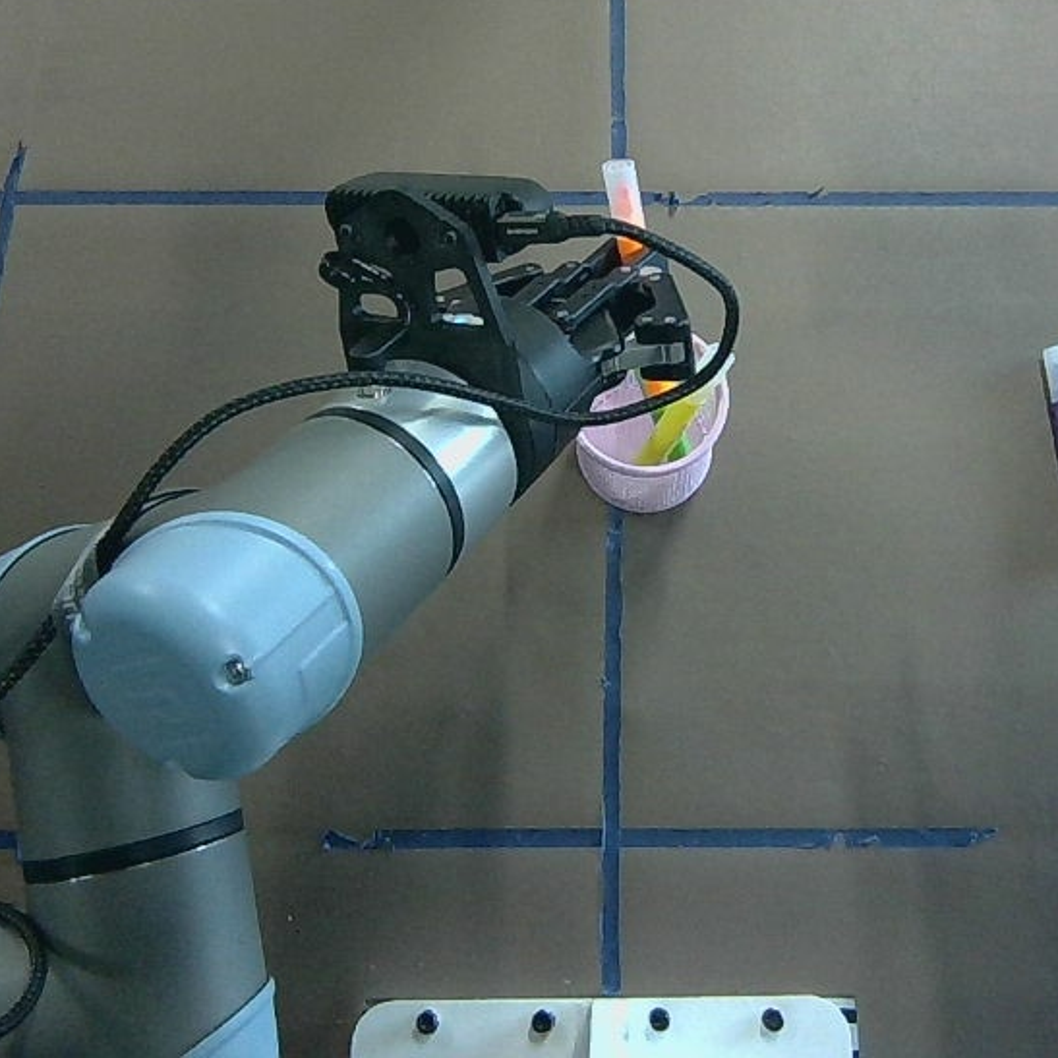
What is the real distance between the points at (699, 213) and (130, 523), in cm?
50.9
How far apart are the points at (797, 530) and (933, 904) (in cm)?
22.0
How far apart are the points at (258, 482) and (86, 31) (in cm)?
63.5
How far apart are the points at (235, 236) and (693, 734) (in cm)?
43.3
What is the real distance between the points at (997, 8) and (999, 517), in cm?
36.7
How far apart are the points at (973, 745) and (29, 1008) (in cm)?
51.4
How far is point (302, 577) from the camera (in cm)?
40.5
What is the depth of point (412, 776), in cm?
76.5
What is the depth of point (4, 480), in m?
0.824
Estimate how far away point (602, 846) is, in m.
0.756
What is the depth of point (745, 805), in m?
0.764
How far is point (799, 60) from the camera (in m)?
0.936
